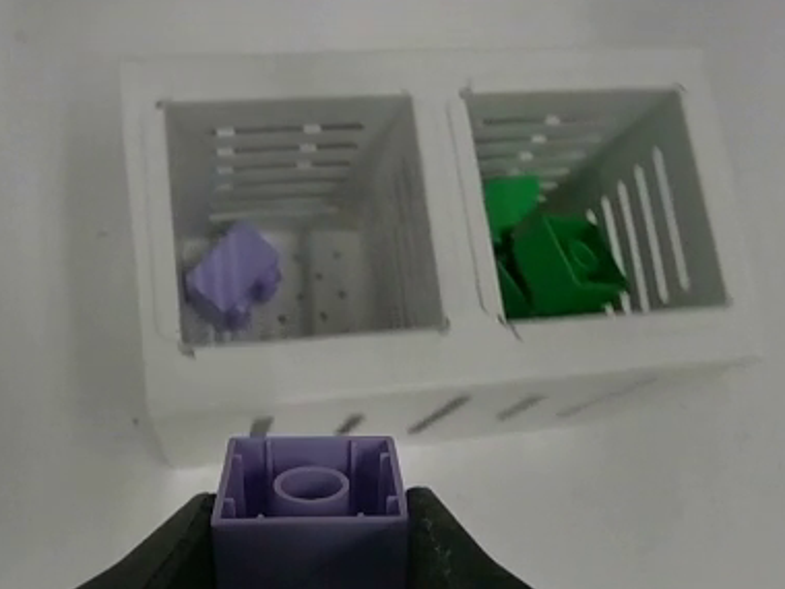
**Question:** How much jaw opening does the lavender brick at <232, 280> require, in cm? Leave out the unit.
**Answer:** 4.0

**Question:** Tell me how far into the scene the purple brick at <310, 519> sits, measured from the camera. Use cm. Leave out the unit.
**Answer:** 13.2

